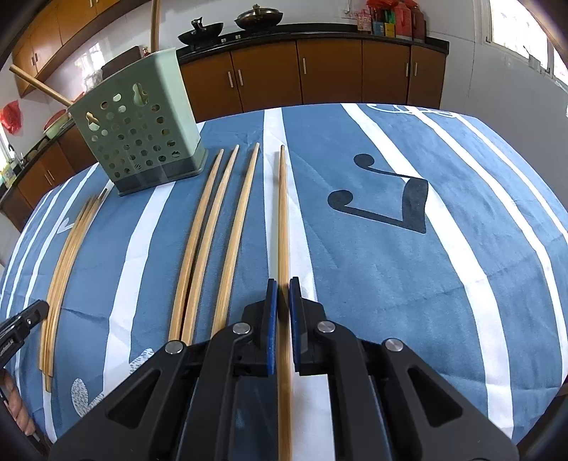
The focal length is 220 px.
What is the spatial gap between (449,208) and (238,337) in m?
0.20

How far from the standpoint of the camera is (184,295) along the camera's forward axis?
13.3 centimetres

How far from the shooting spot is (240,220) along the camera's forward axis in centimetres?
17.0

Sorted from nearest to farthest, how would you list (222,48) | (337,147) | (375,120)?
(337,147), (375,120), (222,48)

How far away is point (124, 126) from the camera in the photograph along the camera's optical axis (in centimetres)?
16.3

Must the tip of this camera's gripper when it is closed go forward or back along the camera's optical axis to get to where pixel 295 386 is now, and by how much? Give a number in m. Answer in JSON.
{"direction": "back", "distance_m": 0.034}

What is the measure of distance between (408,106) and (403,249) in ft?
1.17

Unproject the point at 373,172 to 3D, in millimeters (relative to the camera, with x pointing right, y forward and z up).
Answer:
(88, 199, 57)

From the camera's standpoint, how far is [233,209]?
18.5cm

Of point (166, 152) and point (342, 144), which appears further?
point (342, 144)

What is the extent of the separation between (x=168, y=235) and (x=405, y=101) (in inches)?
69.11

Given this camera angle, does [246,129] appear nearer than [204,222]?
No

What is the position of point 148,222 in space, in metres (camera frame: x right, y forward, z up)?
(-0.135, 0.189, 0.007)

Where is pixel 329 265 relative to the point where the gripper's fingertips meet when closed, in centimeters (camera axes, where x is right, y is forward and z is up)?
(2.8, 1.1, 1.3)

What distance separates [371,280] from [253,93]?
4.473ft

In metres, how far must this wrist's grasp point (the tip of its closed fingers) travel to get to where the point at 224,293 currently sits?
0.04

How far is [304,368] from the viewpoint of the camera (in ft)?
0.22

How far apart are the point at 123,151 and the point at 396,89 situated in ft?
5.46

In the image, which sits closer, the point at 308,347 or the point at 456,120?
the point at 308,347

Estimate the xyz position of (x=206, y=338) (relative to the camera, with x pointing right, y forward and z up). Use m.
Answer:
(-0.048, 0.116, -0.066)

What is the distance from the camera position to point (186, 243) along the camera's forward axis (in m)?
0.17

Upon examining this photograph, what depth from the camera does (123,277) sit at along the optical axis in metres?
0.15

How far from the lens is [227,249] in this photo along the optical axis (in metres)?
0.16

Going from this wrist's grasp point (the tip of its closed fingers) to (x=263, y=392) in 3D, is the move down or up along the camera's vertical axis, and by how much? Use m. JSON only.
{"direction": "down", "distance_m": 0.051}

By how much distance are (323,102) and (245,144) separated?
127.2cm

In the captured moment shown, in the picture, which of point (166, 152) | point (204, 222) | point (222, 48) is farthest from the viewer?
point (222, 48)

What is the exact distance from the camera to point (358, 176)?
196 millimetres
